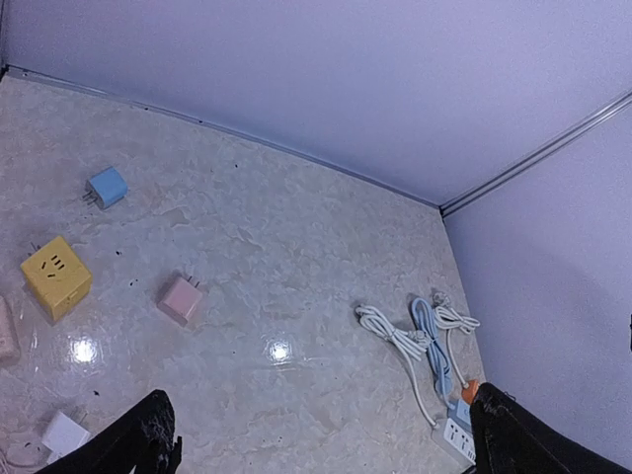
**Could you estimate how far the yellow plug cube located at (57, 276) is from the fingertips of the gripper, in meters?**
About 0.319 m.

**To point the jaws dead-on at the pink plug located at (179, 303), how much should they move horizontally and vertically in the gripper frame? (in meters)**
It's 0.164 m left and 0.155 m down.

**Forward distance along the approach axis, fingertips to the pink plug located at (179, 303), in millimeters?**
254 mm forward.

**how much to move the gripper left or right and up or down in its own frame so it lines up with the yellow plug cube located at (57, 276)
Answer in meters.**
Move 0.258 m left and 0.071 m down.

